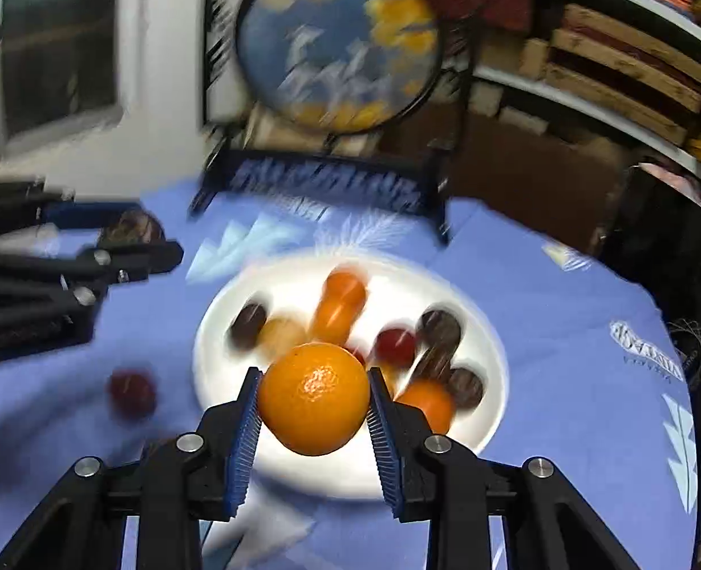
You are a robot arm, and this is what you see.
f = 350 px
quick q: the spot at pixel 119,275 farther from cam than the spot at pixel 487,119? no
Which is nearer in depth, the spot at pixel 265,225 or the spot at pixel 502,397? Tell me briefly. The spot at pixel 502,397 is closer to the camera.
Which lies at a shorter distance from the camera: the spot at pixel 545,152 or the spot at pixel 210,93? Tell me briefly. Looks like the spot at pixel 210,93.
